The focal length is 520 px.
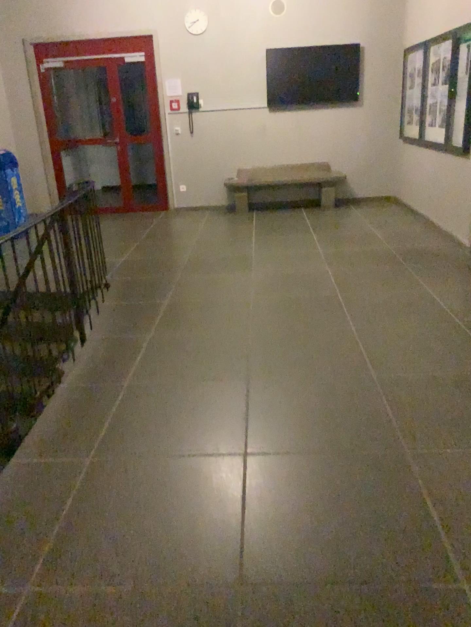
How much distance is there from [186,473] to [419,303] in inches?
92.8

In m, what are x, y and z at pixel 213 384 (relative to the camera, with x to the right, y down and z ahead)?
(-0.11, 0.42, 2.85)

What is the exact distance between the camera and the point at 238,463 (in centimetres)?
220

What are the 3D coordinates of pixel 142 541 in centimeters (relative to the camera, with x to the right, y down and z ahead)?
(-32, 82, 184)

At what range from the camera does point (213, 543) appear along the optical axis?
5.92 feet

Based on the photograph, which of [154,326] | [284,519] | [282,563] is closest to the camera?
[282,563]

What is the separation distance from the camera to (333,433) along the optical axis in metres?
2.36

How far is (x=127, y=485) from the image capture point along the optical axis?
6.96 feet

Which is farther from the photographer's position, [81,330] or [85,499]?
[81,330]

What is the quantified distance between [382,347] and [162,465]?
1.59 metres

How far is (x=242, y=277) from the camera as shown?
457 centimetres

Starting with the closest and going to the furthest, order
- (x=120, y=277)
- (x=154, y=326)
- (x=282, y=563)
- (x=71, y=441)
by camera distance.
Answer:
(x=282, y=563), (x=71, y=441), (x=154, y=326), (x=120, y=277)

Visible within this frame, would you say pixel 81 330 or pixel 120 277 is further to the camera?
pixel 120 277

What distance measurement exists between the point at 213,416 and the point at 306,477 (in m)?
0.62

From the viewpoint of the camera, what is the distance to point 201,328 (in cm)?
358

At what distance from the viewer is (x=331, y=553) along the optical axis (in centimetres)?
174

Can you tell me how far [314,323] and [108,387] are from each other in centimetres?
145

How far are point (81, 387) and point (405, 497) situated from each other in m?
1.78

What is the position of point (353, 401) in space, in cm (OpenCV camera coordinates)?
(59, 47, 260)

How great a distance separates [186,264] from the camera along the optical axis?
4961 mm

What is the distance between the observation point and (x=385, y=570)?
166cm

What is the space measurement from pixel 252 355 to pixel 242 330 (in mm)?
378
